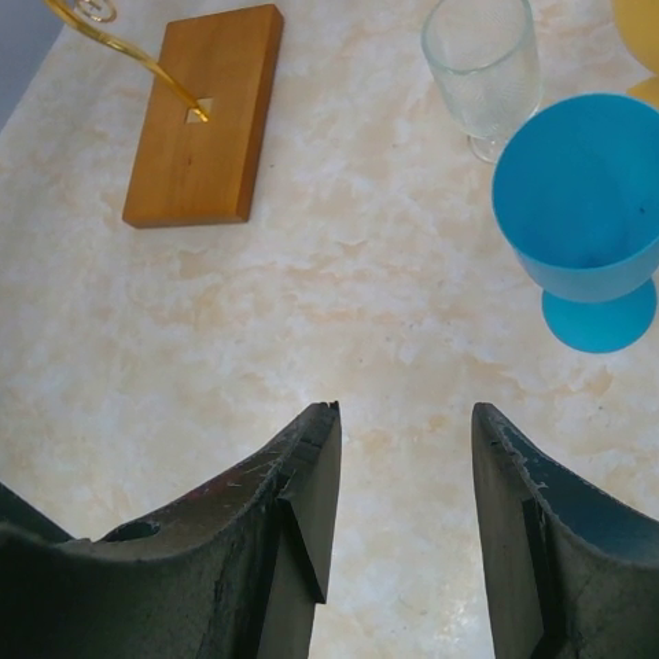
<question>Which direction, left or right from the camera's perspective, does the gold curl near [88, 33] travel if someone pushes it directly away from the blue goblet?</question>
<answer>left</answer>
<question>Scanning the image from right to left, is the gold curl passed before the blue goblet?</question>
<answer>no</answer>
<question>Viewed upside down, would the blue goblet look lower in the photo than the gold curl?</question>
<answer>no</answer>
